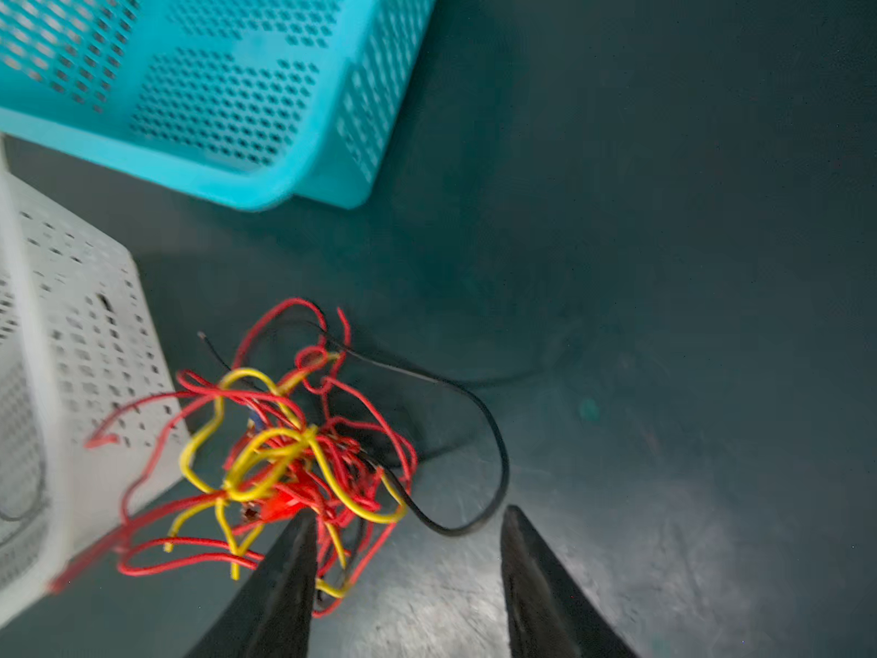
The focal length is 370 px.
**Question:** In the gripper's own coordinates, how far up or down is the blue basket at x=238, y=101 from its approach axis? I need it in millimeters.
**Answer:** 103 up

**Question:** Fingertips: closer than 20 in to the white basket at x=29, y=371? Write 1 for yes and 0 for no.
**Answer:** 1

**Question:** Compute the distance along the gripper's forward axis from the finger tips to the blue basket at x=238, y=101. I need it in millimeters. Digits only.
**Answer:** 283

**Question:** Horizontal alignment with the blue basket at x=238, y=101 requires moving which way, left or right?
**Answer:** left

